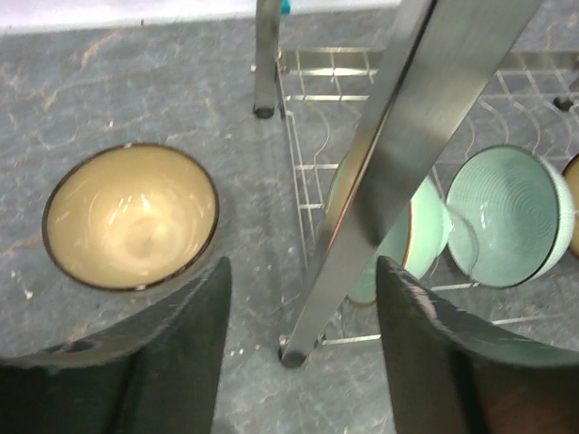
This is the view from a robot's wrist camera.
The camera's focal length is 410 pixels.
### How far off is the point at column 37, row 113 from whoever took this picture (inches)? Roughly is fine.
~17 in.

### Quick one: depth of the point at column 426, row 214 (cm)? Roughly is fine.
~26 cm.

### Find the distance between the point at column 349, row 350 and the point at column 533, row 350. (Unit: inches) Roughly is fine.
~12 in.

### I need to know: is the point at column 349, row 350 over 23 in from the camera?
No.

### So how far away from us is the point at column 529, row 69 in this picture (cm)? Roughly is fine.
~52 cm.

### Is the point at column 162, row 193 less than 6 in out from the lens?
No.

